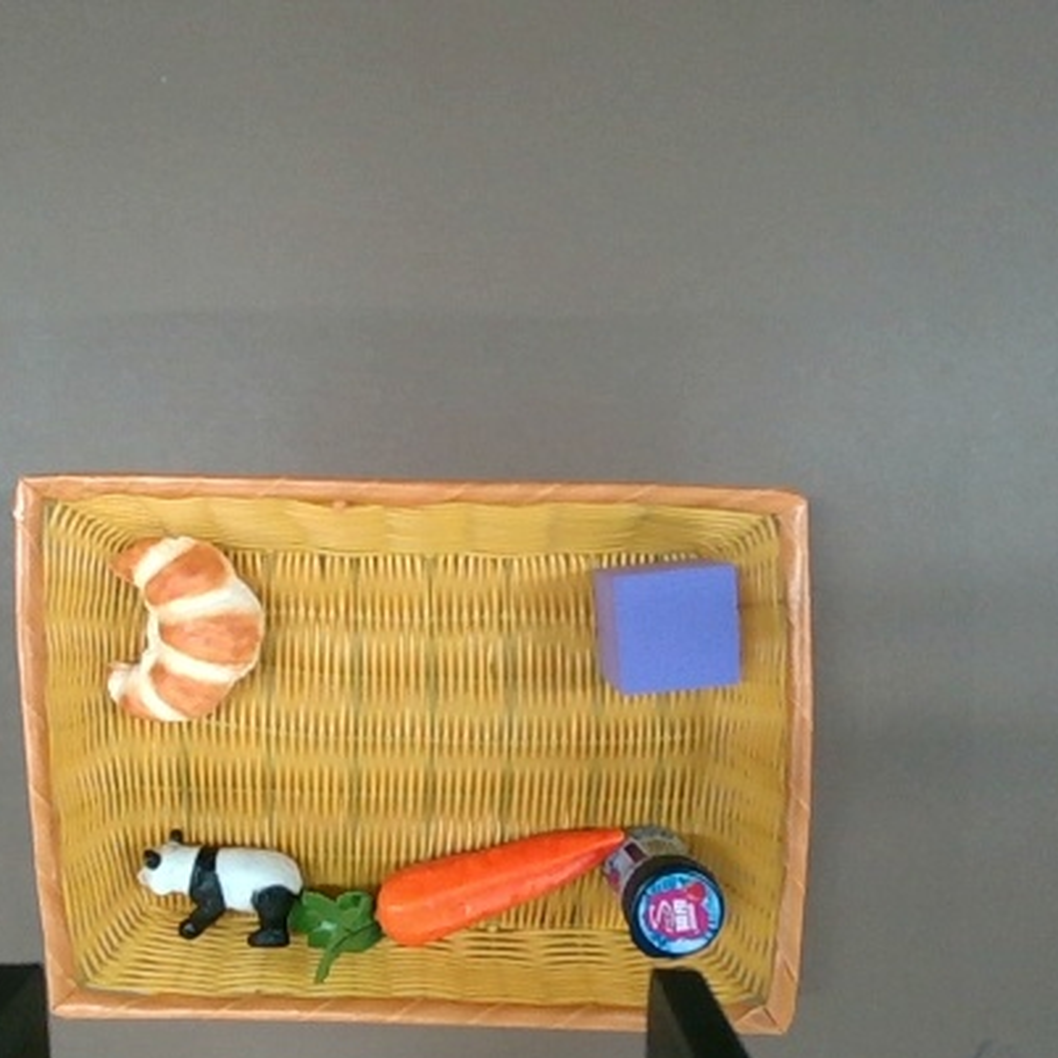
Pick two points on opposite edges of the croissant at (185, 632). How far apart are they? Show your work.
True size ≈ 9.5 cm
Edge pixels: (183, 720), (188, 538)
Apparent size = √((188 - 183)² + (720 - 538)²) = 182 px
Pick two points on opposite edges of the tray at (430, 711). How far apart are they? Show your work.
True size ≈ 39.6 cm
Edge pixels: (28, 744), (809, 760)
Apparent size = √((809 - 28)² + (760 - 744)²) = 781 px
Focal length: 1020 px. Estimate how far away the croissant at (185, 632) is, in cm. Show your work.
Distance from the camera = focal length · true size / apparent size = 1020 · 9.5 / 182 = 53.2 cm
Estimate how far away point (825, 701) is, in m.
0.579
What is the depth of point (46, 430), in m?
0.567
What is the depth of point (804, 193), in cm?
54.7
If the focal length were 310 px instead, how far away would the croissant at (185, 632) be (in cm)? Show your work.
Distance from the camera = focal length · true size / apparent size = 310 · 9.5 / 182 = 16.2 cm
